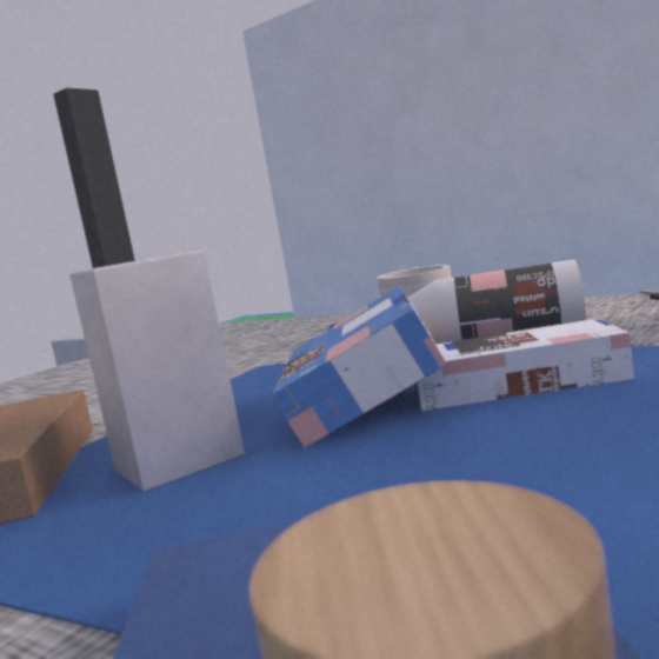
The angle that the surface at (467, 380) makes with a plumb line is 0°.
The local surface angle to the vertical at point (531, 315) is 10°.
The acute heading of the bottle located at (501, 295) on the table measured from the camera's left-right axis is 12°.
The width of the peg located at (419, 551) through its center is 45 millimeters.
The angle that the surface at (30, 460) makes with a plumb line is 0°.
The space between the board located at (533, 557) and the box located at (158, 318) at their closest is 99 millimeters.
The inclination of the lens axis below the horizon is 9°.
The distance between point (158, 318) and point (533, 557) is 237 millimeters.
